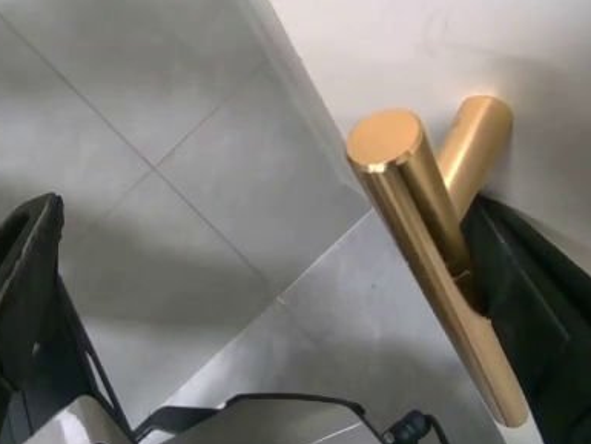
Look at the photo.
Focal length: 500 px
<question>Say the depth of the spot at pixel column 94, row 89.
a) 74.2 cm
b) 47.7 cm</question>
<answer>a) 74.2 cm</answer>
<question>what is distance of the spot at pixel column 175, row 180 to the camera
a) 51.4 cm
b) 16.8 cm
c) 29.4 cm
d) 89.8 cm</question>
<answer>d) 89.8 cm</answer>
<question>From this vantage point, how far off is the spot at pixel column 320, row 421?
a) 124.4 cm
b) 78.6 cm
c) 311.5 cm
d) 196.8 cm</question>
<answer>b) 78.6 cm</answer>
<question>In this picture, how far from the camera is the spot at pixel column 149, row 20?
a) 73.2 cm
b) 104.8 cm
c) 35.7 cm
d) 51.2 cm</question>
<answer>a) 73.2 cm</answer>
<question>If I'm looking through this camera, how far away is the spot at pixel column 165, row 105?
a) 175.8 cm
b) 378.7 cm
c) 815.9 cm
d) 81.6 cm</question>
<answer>d) 81.6 cm</answer>
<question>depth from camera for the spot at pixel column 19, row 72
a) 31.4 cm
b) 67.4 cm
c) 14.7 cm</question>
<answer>b) 67.4 cm</answer>
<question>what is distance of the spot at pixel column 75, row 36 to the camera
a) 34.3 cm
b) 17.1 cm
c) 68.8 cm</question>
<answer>c) 68.8 cm</answer>
